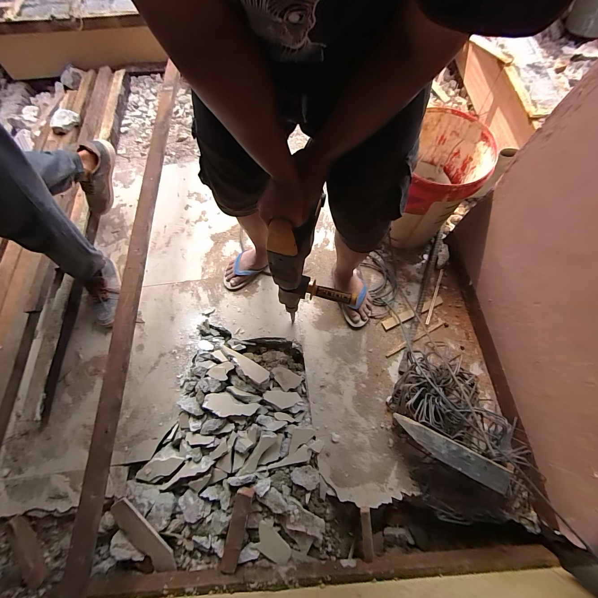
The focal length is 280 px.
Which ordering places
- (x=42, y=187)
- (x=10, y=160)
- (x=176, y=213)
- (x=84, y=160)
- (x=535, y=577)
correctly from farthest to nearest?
(x=176, y=213) → (x=84, y=160) → (x=535, y=577) → (x=42, y=187) → (x=10, y=160)

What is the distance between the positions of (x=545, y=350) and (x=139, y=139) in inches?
74.24

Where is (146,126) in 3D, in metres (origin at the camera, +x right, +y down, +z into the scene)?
(-0.812, -0.922, 1.498)

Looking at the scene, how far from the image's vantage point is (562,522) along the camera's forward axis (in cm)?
72.7

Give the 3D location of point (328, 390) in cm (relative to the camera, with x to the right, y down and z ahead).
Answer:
(10.0, 30.9, 95.2)

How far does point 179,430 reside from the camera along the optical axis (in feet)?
3.031

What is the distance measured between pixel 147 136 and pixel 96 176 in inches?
22.82

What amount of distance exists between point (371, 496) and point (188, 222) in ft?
4.023

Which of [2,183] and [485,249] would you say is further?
[485,249]

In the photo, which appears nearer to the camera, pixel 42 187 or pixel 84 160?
pixel 42 187

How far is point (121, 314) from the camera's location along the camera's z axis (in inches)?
31.21

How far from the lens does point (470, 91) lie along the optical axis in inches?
57.30

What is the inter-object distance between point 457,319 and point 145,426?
1151 millimetres

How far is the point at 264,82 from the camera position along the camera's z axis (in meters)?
0.350

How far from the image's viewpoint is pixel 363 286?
3.382ft

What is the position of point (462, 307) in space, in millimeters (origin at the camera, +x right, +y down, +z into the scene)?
(605, 32, 1035)

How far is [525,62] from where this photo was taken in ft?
3.950

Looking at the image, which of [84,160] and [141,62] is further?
[141,62]

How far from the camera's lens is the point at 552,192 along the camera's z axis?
2.197 ft

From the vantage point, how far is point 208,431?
88.3 centimetres

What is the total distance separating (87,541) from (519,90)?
6.749 ft

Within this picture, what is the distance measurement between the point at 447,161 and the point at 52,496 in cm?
169.2

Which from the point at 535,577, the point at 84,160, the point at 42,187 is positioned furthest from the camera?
the point at 84,160
